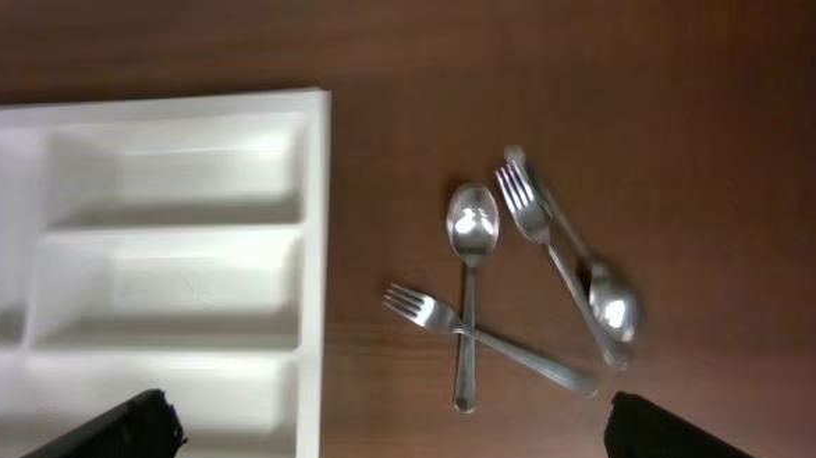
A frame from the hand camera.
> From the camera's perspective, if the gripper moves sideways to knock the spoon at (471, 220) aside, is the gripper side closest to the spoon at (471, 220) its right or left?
right
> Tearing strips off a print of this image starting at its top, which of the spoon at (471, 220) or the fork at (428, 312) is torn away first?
the spoon
